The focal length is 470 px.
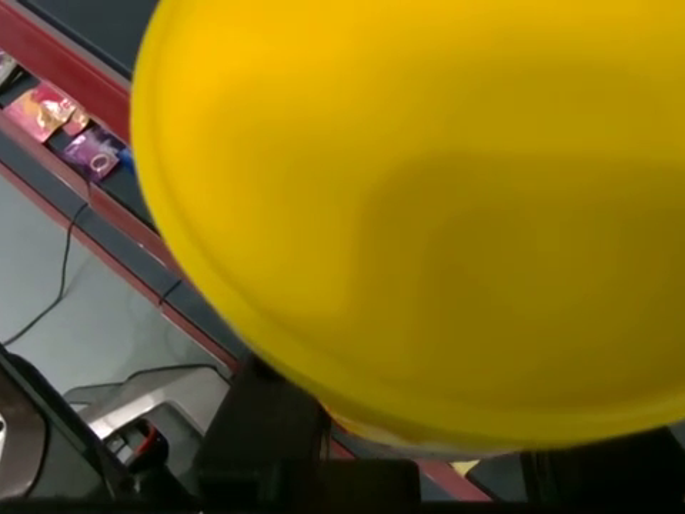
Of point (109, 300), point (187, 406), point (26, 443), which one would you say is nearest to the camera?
point (26, 443)

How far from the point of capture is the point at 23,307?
118.3 centimetres

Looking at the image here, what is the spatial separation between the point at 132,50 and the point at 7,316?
111.1 cm

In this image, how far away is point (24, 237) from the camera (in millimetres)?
1225

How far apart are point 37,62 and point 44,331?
1017 millimetres

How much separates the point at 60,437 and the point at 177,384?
1.983 feet

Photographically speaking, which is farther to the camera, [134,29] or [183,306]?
[183,306]

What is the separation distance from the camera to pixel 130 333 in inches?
45.85

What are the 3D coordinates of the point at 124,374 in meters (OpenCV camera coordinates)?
(-0.512, 0.280, 1.142)

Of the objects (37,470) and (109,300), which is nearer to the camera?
(37,470)

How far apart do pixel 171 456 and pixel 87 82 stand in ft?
2.631

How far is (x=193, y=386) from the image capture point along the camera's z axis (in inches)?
37.68

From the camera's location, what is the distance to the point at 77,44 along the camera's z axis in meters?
0.330

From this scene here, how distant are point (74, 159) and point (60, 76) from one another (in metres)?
0.496

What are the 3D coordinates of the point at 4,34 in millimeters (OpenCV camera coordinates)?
(-247, -164, 362)

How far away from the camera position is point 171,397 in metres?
0.916

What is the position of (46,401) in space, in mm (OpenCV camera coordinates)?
(-212, 104, 351)

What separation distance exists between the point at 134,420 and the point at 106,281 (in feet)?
1.438

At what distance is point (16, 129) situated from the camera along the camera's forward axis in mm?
825

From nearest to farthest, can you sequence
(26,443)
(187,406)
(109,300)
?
(26,443) → (187,406) → (109,300)

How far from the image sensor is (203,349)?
111.9 centimetres

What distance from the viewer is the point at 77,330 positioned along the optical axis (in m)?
1.176
